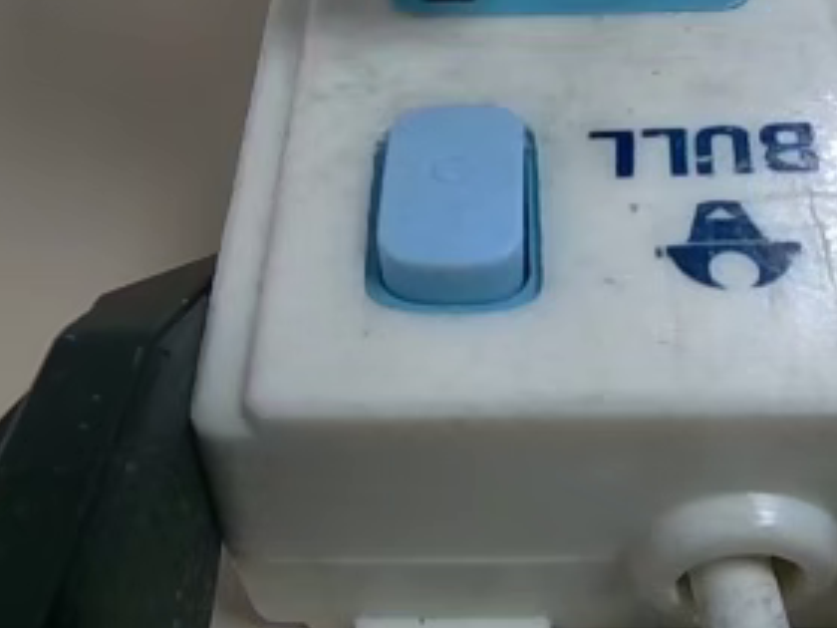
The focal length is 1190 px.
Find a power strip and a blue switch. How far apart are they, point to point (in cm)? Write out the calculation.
Power strip: at (608, 231), depth ≈ 8.8 cm
Blue switch: at (455, 207), depth ≈ 8.6 cm
Gap in the image plane ≈ 1.2 cm
Depth gap = 8.8 - 8.6 = 0.2 cm
Straight-line distance = √(gap in the image plane² + depth gap²) = √(1.2² + 0.2²) = 1.2 cm
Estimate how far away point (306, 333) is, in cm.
8.2
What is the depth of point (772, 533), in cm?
8.3
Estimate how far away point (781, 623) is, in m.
0.085
